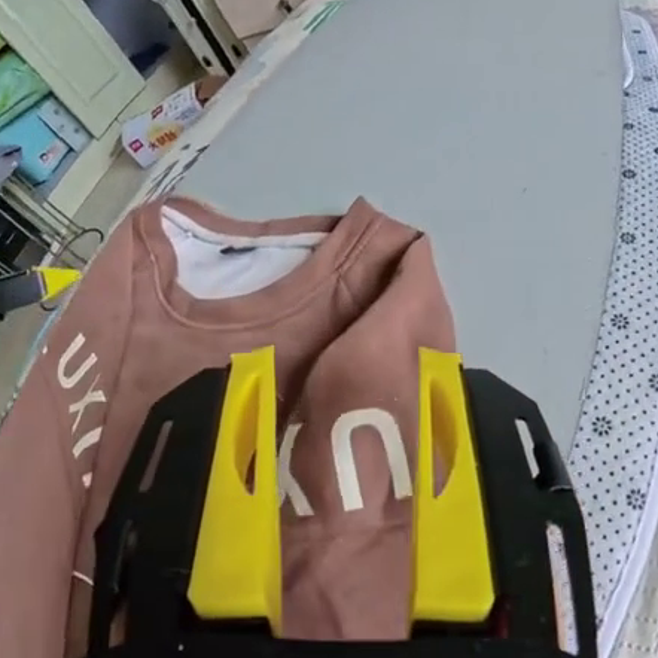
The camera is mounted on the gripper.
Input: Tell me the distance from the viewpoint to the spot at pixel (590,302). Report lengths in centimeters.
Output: around 23.7 centimeters
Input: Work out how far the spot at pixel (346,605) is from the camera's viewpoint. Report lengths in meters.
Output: around 0.204 meters
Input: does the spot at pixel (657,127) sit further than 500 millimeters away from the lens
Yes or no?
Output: no
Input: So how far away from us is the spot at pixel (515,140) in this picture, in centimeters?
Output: around 33.1 centimeters
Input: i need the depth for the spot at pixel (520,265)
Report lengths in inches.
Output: around 10.6 inches
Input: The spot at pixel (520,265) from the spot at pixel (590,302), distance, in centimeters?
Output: around 5.5 centimeters
